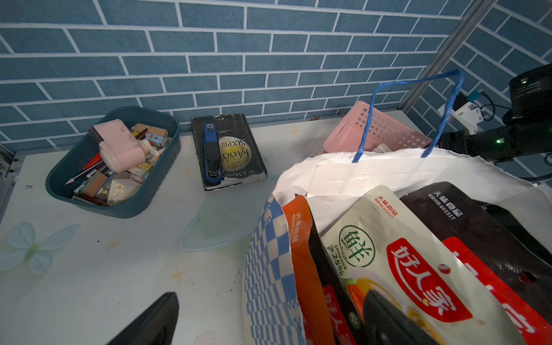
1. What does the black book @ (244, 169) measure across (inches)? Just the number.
5.7
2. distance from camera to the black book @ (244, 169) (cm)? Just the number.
45.5
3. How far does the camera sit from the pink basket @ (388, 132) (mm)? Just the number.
519
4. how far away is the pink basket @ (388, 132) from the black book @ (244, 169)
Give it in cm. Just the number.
39.6
